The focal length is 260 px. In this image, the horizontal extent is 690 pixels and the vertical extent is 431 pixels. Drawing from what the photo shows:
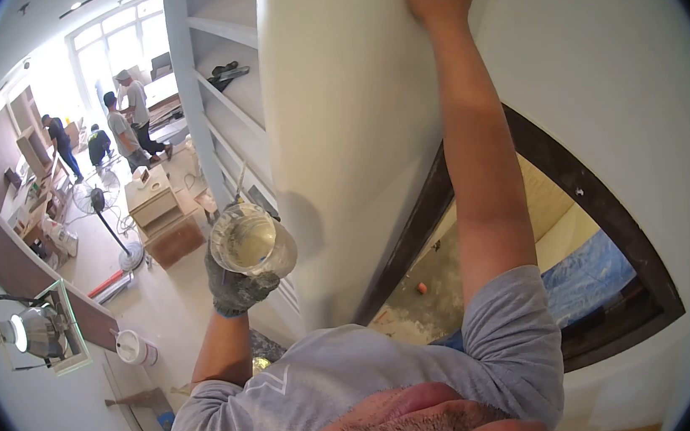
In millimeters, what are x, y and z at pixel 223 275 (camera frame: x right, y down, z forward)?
(-154, 76, 293)

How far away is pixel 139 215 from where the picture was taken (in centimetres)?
151.6

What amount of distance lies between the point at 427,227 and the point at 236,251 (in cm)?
62.5

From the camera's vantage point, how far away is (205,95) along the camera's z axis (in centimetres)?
105.1

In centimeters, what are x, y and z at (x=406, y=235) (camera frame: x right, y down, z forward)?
(21.2, 6.9, 86.3)

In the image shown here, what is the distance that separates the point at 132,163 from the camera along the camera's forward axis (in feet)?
6.902

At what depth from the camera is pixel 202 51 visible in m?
0.801

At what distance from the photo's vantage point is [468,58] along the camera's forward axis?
0.217 meters

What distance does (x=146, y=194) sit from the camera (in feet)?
5.157

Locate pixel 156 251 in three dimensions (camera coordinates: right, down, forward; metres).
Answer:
(-1.698, 0.334, 1.842)

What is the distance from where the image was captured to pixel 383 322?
2.064 meters

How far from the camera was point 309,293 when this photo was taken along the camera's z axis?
786 mm

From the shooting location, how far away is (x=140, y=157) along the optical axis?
205.5 centimetres
